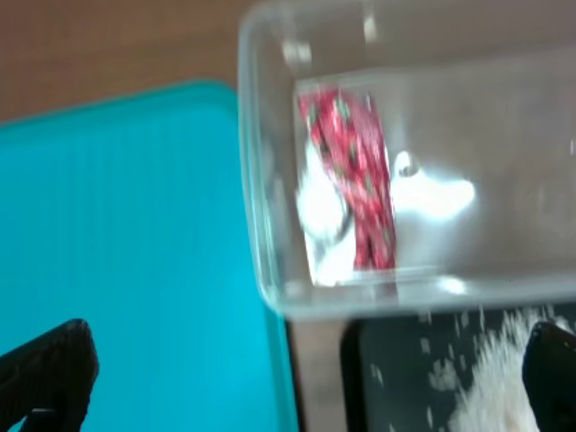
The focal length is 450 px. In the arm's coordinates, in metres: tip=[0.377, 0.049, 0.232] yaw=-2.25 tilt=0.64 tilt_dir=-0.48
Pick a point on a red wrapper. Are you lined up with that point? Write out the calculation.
Red wrapper: pixel (341, 115)
Going straight down, the gripper lands at: (347, 301)
Offset right in the picture ~ -0.006 m
Offset up in the picture ~ 0.121 m
Picture right, in the arm's axes = (cos(yaw), sin(yaw)) = (cos(-2.25), sin(-2.25)) = (-0.628, -0.778)
Picture up, in the arm's axes = (-sin(yaw), cos(yaw)) = (0.778, -0.628)
Move = offset right * picture right + offset up * picture up = -0.006 * (-0.628, -0.778) + 0.121 * (0.778, -0.628) = (0.098, -0.071) m
Goal = tip + move = (0.377, 0.049) + (0.098, -0.071) = (0.475, -0.022) m
Distance to move = sqrt(0.098**2 + (-0.071)**2) = 0.121 m
Lined up (within 0.02 m)? 0.121 >= 0.02, so no
